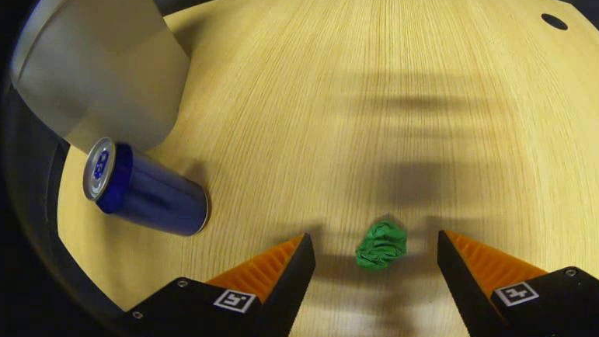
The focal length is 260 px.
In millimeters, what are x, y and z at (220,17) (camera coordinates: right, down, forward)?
(-210, -370, 463)

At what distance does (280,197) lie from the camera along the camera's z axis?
0.230 meters

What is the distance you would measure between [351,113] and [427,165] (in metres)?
0.098

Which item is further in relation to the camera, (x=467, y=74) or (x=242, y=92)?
(x=242, y=92)

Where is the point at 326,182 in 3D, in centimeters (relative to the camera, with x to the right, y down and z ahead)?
(2.4, 1.4, 22.3)

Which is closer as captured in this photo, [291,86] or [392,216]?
[392,216]

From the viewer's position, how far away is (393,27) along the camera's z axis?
0.292 m

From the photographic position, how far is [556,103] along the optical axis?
16.8 cm

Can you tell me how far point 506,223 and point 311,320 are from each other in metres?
0.189

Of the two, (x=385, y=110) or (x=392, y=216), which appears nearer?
(x=392, y=216)

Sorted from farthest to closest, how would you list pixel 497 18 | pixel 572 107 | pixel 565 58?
pixel 497 18
pixel 565 58
pixel 572 107

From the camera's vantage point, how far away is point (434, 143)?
0.677 ft

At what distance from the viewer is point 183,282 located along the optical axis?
0.321 ft

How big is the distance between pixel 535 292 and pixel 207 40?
1.872 ft

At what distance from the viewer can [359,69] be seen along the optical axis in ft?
0.901

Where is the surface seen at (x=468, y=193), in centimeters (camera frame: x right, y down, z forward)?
(13.8, 2.9, 17.6)

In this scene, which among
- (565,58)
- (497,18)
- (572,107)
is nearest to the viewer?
(572,107)

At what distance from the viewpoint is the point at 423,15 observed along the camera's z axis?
0.288 metres

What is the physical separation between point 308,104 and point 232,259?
0.655ft

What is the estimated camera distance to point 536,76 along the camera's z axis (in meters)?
0.190

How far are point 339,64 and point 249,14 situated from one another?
299 millimetres

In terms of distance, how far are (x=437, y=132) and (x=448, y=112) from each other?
1.26 inches

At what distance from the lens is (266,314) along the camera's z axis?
0.087m
